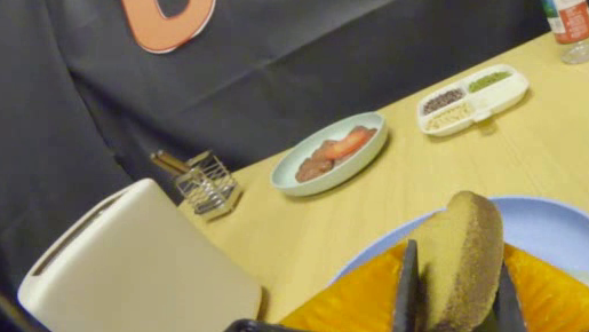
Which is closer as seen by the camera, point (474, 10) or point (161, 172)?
point (474, 10)

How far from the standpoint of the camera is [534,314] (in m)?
0.083

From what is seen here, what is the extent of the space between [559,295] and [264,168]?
27.57 inches

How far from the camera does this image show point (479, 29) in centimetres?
66.7

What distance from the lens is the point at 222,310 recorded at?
0.935 feet

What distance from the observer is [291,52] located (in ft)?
2.654

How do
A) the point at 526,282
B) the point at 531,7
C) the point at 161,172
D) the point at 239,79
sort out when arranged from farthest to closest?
the point at 161,172
the point at 239,79
the point at 531,7
the point at 526,282

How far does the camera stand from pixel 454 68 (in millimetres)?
725

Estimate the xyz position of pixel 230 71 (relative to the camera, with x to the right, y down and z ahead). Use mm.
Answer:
(-167, -244, 870)

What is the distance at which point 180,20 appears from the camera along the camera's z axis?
0.852m

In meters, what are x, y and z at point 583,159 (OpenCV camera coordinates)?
(0.236, 0.006, 0.241)

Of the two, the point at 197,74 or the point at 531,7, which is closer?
the point at 531,7

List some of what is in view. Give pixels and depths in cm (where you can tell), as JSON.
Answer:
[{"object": "small wire rack", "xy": [205, 181]}, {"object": "pale green plate", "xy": [331, 155], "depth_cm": 57.2}, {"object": "white divided dish", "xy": [474, 97], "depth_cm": 46.2}, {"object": "light blue plate", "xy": [570, 239], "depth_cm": 17.6}, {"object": "white toaster", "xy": [136, 285]}]

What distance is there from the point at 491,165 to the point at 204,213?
507 millimetres

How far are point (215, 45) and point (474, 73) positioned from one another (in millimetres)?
608

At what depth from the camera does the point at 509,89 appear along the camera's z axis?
1.357 feet

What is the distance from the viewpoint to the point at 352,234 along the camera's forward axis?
14.86 inches

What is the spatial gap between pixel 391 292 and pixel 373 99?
2.445ft
